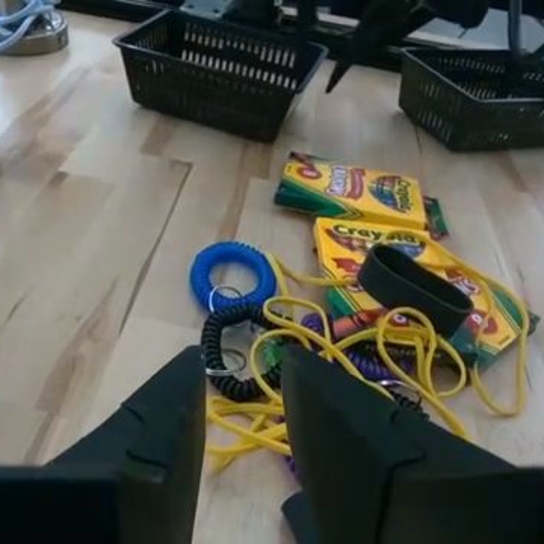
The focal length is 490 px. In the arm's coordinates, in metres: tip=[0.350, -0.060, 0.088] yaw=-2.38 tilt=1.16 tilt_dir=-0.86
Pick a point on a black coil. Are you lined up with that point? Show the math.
Black coil: pixel (239, 390)
Where the gripper would land, going straight down: (194, 529)
Gap right in the picture ≈ 0.018 m
Gap up in the picture ≈ 0.057 m
Picture right, in the arm's axes = (cos(yaw), sin(yaw)) = (cos(-2.38), sin(-2.38)) = (-0.724, -0.690)
Picture up, in the arm's axes = (-sin(yaw), cos(yaw)) = (0.690, -0.724)
Move = gap right × picture right + gap up × picture up = 0.018 × (-0.724, -0.690) + 0.057 × (0.690, -0.724) = (0.026, -0.054) m
New position = tip + move = (0.350, -0.060) + (0.026, -0.054) = (0.376, -0.114) m
Length of the move = √(0.026² + (-0.054)²) = 0.060 m
Lined up (within 0.02 m)? 0.060 ≥ 0.02, so no
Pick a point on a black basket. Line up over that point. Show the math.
Black basket: pixel (219, 74)
Where the gripper would land, going straight down: (194, 529)
Gap right in the picture ≈ 0.008 m
Gap up in the picture ≈ 0.311 m
Picture right, in the arm's axes = (cos(yaw), sin(yaw)) = (cos(-2.38), sin(-2.38)) = (-0.724, -0.690)
Picture up, in the arm's axes = (-sin(yaw), cos(yaw)) = (0.690, -0.724)
Move = gap right × picture right + gap up × picture up = 0.008 × (-0.724, -0.690) + 0.311 × (0.690, -0.724) = (0.209, -0.231) m
New position = tip + move = (0.350, -0.060) + (0.209, -0.231) = (0.559, -0.291) m
Length of the move = √(0.209² + (-0.231)²) = 0.312 m
Already lined up (within 0.02 m)? 0.312 ≥ 0.02, so no
